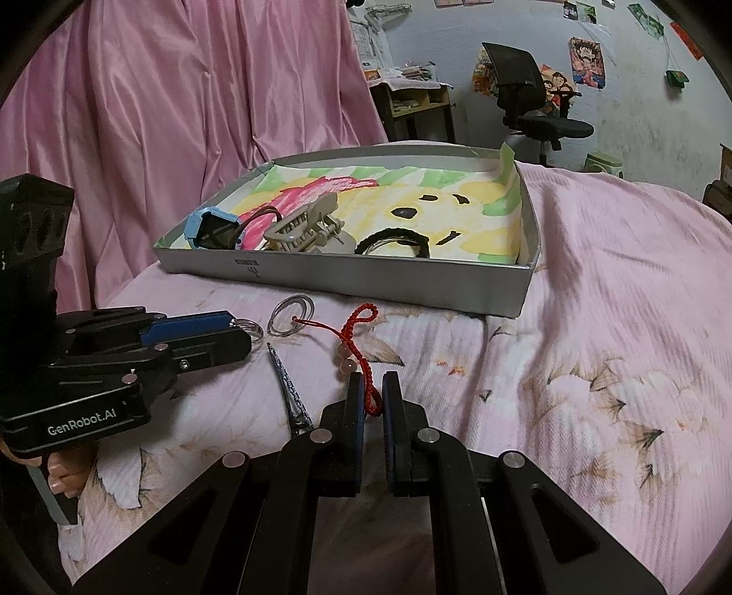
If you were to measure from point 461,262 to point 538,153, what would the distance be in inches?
76.98

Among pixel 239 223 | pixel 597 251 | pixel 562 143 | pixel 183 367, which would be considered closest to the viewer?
pixel 183 367

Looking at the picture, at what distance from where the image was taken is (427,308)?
0.155 m

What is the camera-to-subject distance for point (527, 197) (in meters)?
0.178

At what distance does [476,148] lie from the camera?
28.4 cm

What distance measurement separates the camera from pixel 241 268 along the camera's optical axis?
0.191m

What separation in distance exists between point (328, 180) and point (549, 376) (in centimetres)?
33.1

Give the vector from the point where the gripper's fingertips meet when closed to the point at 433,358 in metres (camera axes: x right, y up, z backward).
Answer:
(0.030, 0.013, -0.003)

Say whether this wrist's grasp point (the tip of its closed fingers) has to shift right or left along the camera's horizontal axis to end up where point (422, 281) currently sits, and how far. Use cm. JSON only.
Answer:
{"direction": "right", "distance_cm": 2.7}

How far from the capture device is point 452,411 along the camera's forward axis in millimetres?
108

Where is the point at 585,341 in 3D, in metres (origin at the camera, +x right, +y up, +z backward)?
(0.113, -0.017, -0.113)

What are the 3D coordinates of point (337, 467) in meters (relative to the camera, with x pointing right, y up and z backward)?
(-0.009, -0.044, -0.069)

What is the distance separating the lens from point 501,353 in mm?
119

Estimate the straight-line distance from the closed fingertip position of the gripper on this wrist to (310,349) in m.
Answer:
0.038

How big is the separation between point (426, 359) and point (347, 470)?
75 mm

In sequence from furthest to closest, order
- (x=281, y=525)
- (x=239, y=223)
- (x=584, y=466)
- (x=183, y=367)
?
(x=239, y=223)
(x=183, y=367)
(x=584, y=466)
(x=281, y=525)

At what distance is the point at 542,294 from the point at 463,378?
0.084m

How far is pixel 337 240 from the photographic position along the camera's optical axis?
0.196m

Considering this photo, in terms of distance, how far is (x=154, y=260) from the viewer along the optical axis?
40.7 cm

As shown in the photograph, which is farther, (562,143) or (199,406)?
(562,143)

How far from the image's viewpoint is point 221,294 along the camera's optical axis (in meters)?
0.191

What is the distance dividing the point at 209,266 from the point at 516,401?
0.234 metres

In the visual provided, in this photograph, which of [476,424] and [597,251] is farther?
[597,251]

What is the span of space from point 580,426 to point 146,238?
0.628 metres

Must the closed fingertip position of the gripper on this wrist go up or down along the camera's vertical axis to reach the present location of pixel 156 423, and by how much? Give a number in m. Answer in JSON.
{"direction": "down", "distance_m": 0.023}

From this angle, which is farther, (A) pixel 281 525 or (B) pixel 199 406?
(B) pixel 199 406

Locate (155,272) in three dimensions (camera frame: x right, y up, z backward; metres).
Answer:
(-0.241, 0.041, -0.250)
